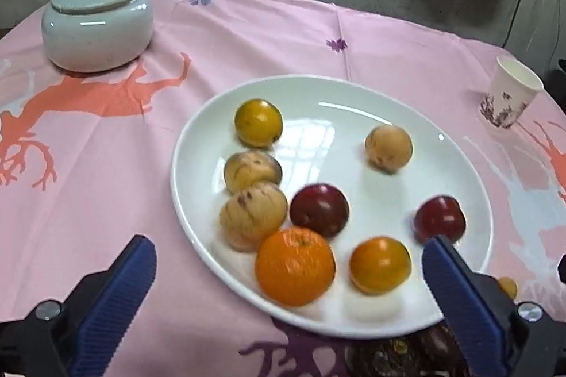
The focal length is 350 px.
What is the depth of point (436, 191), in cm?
30.0
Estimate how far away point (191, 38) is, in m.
0.420
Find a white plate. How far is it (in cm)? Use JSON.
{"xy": [327, 115], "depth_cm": 34.4}
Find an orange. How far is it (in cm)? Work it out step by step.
Position in the image: (295, 263)
Edge pixels: (257, 279), (332, 254)
Span in pixels = √((332 - 257)² + (279 - 254)²) = 79 px
Actual span ≈ 4.5 cm
Distance = focal length × actual span / span in pixels = 350 × 4.5 / 79 = 19.9 cm
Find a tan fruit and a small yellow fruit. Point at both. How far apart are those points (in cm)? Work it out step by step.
Tan fruit: at (254, 214), depth ≈ 19.9 cm
Small yellow fruit: at (388, 144), depth ≈ 29.1 cm
Offset in the image plane ≈ 11.1 cm
Depth offset = 29.1 - 19.9 = 9.2 cm
Distance = √(offset in the image plane² + depth offset²) = √(11.1² + 9.2²) = 14.4 cm
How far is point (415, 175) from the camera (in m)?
0.314
